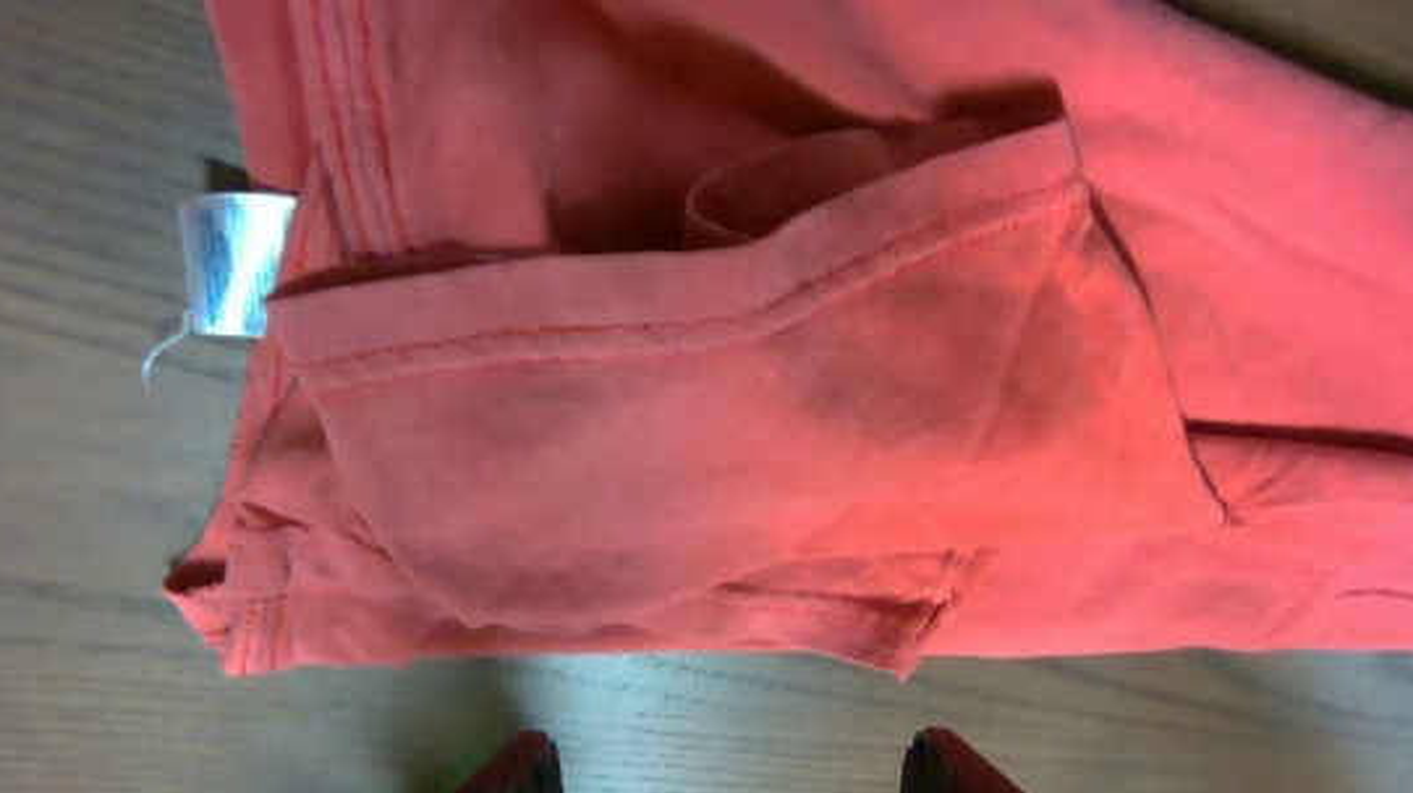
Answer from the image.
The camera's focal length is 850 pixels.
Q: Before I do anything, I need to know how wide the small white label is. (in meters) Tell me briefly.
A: I'd say 0.018 meters.
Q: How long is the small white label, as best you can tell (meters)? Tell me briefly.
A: Probably 0.031 meters.
